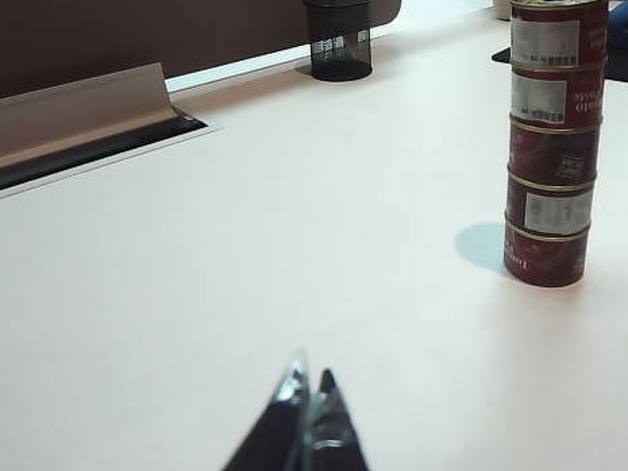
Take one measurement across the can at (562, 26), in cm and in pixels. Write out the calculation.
True span ≈ 4.8 cm
Opposite edges: (512, 26), (605, 26)
Span in pixels = 605 − 512 = 93 px
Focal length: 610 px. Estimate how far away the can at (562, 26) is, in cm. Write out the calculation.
Depth = focal length × true span / span in pixels = 610 × 4.8 / 93 = 31.5 cm
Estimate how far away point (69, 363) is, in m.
0.351
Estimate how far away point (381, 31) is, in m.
1.012
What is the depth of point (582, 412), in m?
0.303
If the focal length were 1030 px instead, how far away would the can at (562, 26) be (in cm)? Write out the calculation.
Depth = focal length × true span / span in pixels = 1030 × 4.8 / 93 = 53.2 cm
